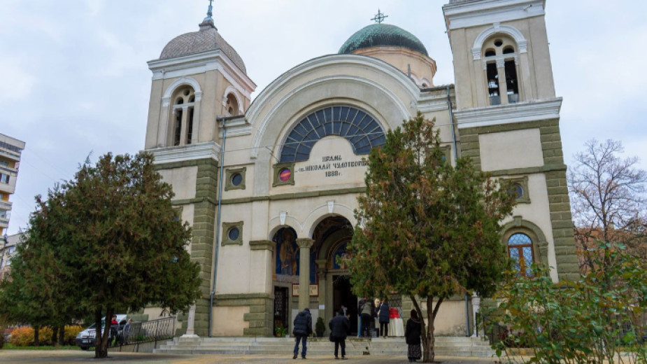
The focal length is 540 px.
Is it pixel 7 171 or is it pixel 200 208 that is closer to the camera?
pixel 200 208

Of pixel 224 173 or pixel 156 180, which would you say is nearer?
pixel 156 180

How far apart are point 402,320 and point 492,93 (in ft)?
30.7

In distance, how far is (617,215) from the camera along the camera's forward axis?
25766 millimetres

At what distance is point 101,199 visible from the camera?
14.2 meters

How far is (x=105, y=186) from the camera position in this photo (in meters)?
14.4

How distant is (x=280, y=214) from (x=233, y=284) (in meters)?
3.24

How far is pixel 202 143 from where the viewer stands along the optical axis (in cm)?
2238

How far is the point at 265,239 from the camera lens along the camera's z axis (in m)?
20.8

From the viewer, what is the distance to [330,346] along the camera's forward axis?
55.2 feet

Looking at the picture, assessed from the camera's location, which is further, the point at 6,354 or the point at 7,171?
the point at 7,171

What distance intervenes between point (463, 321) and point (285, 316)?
797 cm

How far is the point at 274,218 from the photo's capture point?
21047 millimetres

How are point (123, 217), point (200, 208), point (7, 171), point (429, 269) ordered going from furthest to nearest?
1. point (7, 171)
2. point (200, 208)
3. point (123, 217)
4. point (429, 269)

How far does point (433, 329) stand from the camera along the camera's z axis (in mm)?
12211

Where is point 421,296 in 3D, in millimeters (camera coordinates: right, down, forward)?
(2147, 2507, 11750)

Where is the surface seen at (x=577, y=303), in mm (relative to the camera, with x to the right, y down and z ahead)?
(3092, 1478, 6527)

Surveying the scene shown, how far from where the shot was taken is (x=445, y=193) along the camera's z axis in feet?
39.2

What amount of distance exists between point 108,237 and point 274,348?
6.73 metres

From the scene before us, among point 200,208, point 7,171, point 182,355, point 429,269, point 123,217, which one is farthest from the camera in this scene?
point 7,171

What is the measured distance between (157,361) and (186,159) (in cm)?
1058

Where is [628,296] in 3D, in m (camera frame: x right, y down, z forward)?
(3.62, 1.36, 6.36)

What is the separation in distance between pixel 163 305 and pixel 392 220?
7.19 m
